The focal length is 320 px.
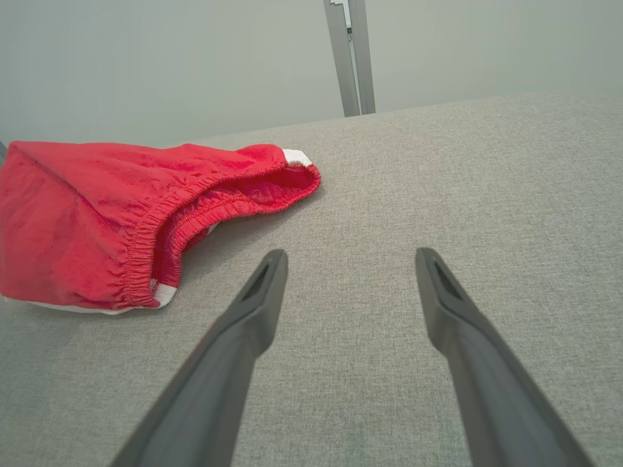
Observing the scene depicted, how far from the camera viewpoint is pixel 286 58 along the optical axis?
27.29 inches

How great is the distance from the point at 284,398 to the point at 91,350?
0.525 ft

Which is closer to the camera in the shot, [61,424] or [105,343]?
[61,424]

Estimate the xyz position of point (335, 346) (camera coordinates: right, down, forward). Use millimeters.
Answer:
(16, 71, 203)

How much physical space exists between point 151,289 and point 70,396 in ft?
0.289

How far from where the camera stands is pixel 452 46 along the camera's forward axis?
2.061ft

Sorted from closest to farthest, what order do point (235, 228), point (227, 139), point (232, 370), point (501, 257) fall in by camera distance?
point (232, 370), point (501, 257), point (235, 228), point (227, 139)

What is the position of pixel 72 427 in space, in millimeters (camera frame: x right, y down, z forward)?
(-157, 128, 216)

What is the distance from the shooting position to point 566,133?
0.996 ft

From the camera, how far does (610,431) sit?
0.141 meters

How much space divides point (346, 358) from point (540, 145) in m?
0.282

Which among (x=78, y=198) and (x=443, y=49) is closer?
(x=78, y=198)

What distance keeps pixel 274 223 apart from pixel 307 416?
0.532 ft

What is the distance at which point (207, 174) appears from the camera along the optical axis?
0.274 m

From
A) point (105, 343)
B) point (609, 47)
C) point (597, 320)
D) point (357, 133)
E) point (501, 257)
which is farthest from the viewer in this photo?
point (609, 47)

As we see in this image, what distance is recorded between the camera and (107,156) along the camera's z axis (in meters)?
0.285

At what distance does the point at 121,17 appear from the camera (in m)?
0.682

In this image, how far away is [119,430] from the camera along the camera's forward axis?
20.7 centimetres

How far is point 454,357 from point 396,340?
128 millimetres

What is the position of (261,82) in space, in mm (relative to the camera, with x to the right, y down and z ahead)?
(-113, -344, 735)

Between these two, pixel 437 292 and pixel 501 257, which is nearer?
pixel 437 292

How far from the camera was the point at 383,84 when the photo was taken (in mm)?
702

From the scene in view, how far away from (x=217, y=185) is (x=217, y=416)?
0.234 metres
